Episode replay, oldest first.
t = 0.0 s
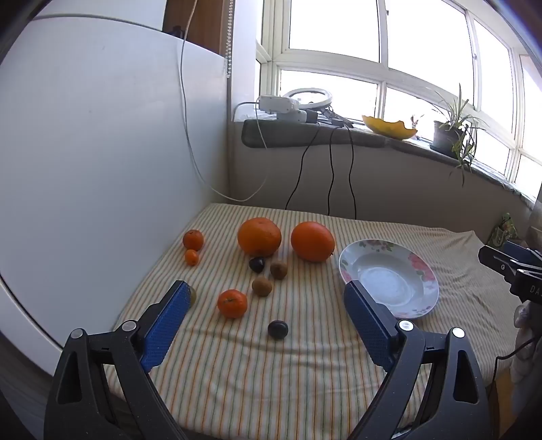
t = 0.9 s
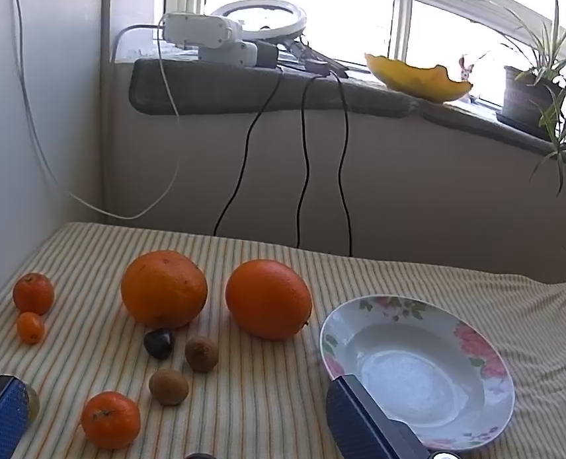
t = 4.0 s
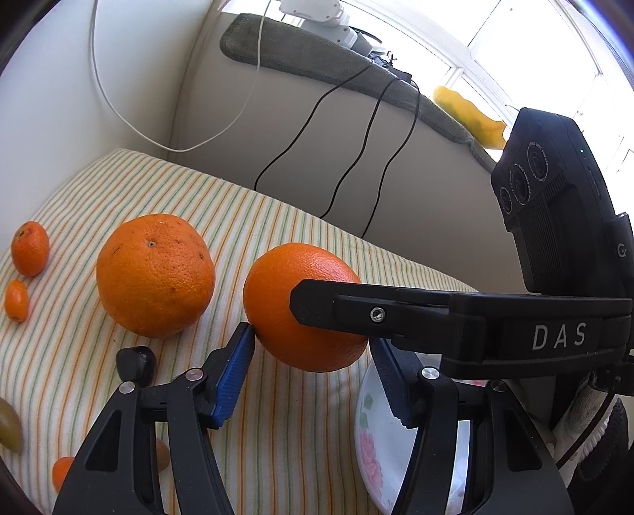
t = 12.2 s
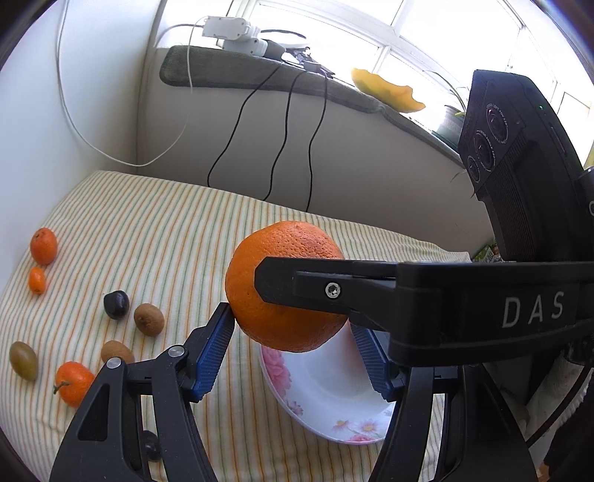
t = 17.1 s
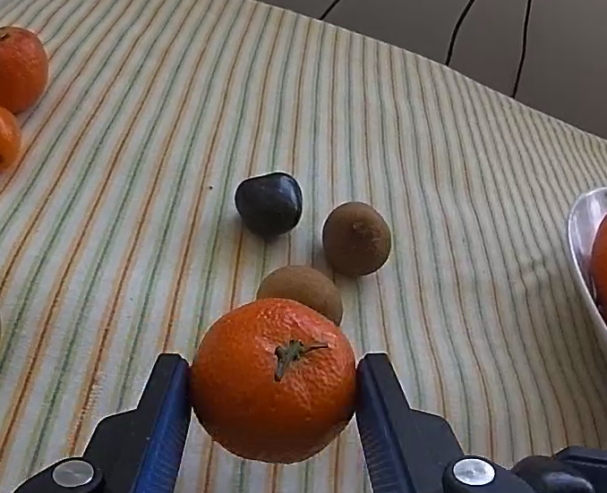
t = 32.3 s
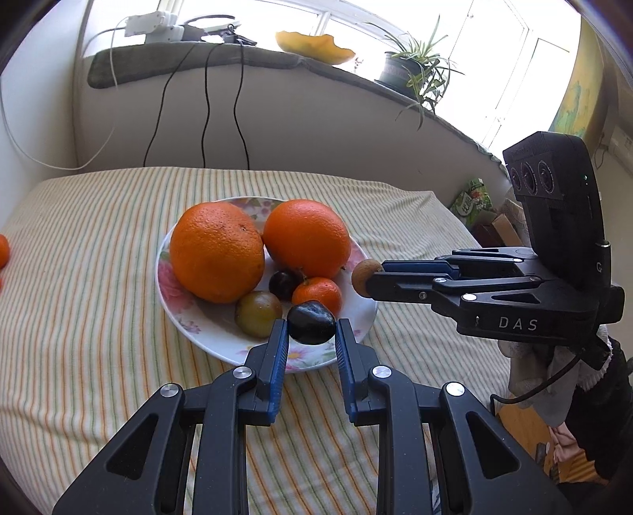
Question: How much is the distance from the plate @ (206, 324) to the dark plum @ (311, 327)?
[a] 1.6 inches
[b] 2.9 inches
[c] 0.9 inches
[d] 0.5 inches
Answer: b

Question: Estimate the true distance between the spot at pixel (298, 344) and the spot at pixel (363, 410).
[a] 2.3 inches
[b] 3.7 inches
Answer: b

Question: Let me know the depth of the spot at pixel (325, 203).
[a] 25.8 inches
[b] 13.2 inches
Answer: b

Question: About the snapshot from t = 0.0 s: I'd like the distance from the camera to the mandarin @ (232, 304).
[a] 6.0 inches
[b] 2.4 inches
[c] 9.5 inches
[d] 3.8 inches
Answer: c

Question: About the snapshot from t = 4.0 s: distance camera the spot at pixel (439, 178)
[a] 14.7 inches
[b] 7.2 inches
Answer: a

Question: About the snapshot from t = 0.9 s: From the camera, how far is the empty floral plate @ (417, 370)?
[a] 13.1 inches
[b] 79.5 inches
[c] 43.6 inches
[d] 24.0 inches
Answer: a

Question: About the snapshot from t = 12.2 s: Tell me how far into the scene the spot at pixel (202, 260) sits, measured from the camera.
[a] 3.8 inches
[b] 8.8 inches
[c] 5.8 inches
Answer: b

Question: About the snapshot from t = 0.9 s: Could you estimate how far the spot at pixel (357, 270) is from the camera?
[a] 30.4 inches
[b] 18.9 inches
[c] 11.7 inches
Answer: b

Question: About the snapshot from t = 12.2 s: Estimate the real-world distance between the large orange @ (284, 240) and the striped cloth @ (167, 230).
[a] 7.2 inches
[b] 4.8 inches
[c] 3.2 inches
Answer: a

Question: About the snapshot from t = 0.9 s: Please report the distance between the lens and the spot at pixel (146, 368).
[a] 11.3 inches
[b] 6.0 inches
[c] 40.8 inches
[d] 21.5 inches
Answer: a

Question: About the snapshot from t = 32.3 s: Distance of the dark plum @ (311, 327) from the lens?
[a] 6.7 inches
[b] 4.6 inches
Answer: b

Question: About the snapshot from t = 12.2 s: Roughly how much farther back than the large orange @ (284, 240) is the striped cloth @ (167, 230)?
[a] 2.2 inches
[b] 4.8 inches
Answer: b

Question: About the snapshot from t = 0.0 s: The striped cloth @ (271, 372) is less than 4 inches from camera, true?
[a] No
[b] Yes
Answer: a

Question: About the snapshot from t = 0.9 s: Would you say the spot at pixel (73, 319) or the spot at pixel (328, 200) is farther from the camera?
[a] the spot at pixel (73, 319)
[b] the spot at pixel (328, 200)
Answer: b

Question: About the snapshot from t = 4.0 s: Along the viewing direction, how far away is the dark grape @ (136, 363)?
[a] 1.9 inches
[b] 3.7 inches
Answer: b

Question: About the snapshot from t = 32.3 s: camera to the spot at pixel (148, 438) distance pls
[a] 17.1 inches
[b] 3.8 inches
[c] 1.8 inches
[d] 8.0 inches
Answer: c

